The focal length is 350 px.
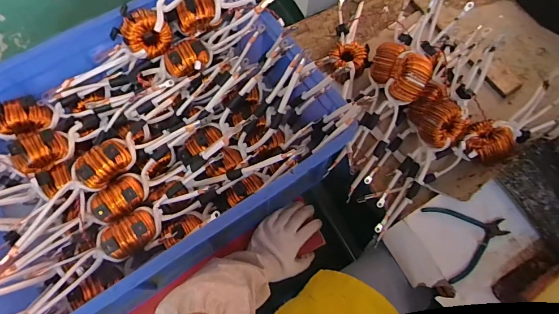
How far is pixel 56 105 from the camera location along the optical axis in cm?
62.4

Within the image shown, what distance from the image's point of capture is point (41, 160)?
56.4 cm

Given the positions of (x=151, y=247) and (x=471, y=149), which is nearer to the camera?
(x=151, y=247)

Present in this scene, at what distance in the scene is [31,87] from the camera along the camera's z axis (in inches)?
23.87

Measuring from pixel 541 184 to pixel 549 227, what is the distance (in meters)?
0.076

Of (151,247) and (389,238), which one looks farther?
(389,238)

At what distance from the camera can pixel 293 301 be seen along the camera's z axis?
59.0cm

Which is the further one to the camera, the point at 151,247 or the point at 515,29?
the point at 515,29

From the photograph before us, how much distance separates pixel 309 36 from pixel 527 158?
487 millimetres

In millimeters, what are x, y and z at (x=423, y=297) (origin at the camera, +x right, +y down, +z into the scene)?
(245, 240, 603)

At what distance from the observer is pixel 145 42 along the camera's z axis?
63.6 centimetres

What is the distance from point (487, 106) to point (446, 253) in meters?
0.337

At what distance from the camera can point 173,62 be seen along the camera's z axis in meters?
0.626

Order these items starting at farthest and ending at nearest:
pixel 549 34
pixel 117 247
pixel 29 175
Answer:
pixel 549 34 > pixel 29 175 > pixel 117 247

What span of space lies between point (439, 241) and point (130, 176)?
526mm

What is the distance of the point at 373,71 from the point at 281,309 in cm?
47.2

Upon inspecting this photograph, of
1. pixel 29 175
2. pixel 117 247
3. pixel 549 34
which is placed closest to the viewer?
pixel 117 247

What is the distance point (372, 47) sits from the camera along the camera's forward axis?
0.806m

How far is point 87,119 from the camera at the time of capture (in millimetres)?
633

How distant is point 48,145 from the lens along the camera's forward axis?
0.580 m

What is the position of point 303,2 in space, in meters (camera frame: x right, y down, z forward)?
(0.107, -0.689, 1.576)

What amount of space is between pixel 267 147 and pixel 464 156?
1.162 feet

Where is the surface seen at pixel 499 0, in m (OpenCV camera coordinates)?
(0.520, -0.369, 0.835)
